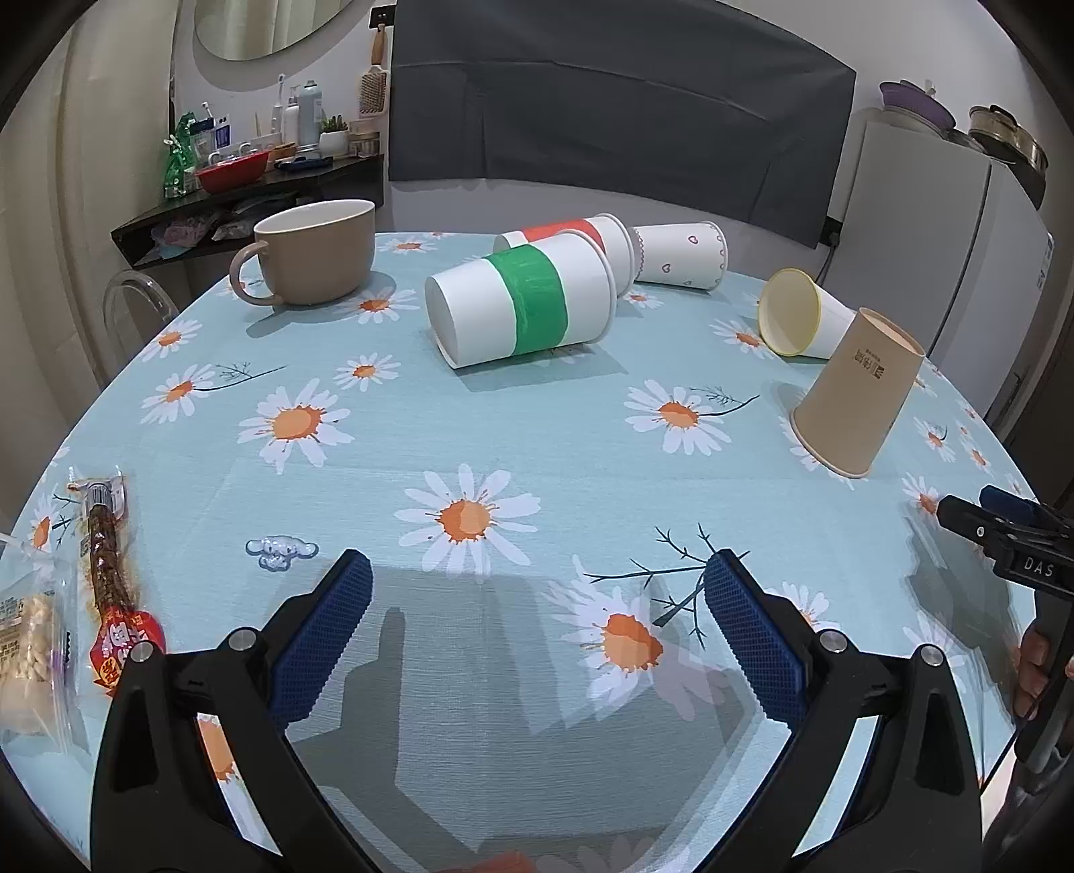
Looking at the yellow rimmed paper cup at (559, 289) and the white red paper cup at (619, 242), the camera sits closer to the yellow rimmed paper cup.
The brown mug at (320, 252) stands seven centimetres high.
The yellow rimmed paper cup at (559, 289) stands seven centimetres high.
